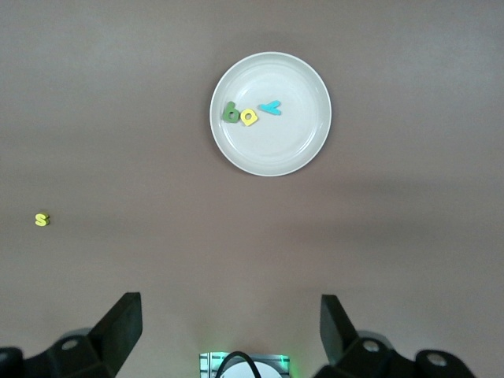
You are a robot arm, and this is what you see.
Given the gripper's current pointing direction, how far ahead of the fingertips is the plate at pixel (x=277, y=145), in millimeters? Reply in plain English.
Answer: In the gripper's forward direction, the gap from the tips to the plate at pixel (x=277, y=145) measures 377 millimeters.
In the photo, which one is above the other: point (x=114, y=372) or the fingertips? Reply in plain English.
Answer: The fingertips appear above point (x=114, y=372) in the photo.
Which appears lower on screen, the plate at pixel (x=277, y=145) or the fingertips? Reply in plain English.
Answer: The fingertips are lower in the picture.
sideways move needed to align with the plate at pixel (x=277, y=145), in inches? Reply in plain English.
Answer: The TCP must translate sideways to align with the plate at pixel (x=277, y=145), by 2.2 inches right.
